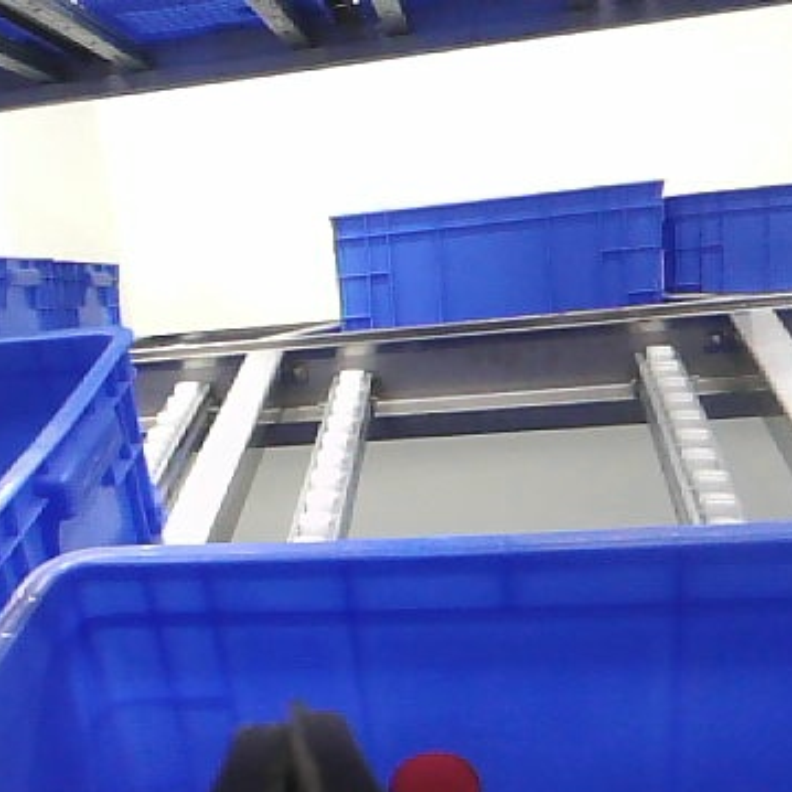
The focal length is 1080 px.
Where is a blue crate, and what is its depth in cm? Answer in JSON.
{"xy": [557, 252], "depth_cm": 146.9}
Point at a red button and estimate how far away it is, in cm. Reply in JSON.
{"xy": [435, 788], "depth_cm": 46.4}
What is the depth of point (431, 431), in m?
1.142
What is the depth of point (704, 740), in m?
0.490
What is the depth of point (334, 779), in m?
0.098
